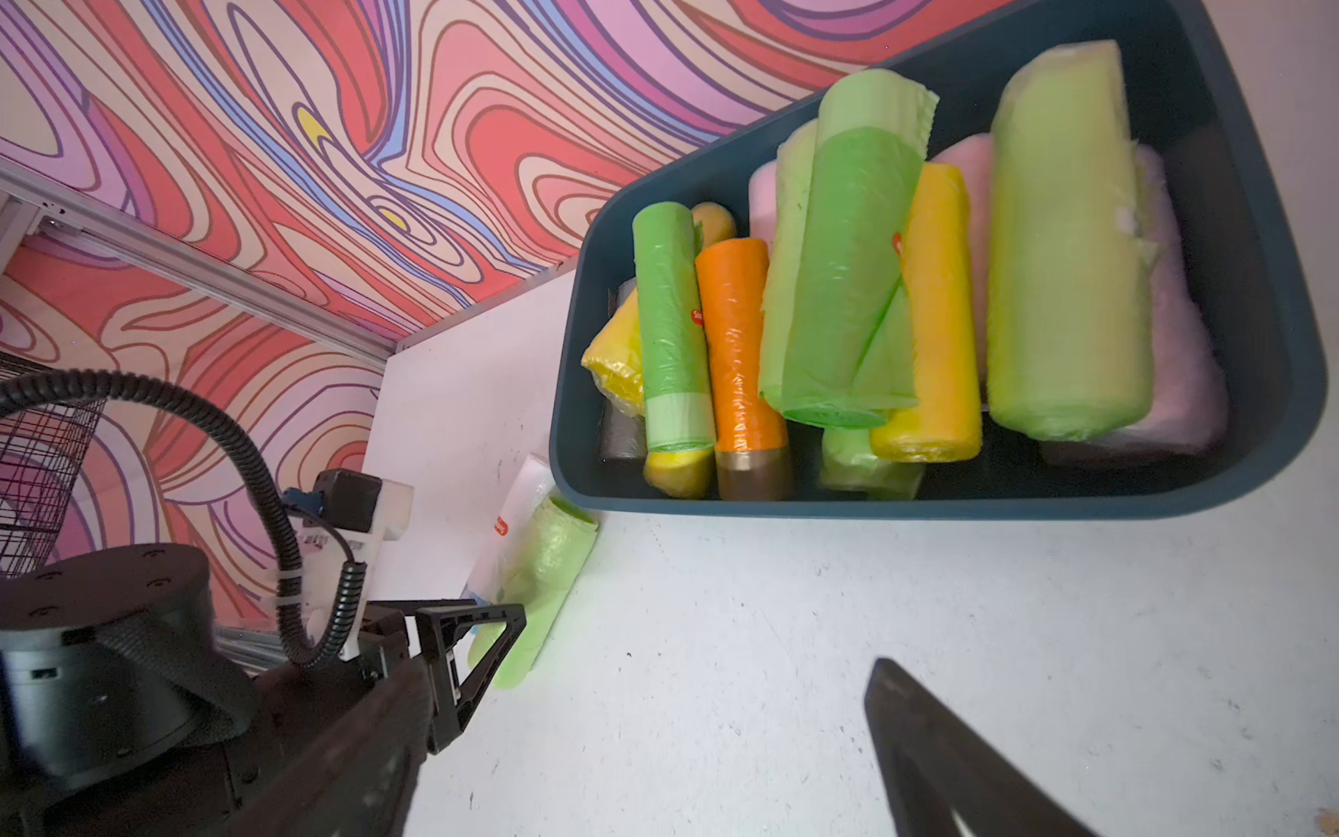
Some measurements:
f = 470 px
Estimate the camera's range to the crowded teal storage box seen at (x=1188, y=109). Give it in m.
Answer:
0.200m
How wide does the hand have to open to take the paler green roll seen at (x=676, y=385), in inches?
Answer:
1.5in
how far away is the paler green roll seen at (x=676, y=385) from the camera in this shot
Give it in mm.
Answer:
285mm
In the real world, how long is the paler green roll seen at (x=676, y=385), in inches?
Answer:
6.1in
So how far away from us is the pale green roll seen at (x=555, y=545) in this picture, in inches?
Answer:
14.1in
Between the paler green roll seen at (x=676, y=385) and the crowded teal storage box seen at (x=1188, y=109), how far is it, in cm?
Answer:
25.2cm
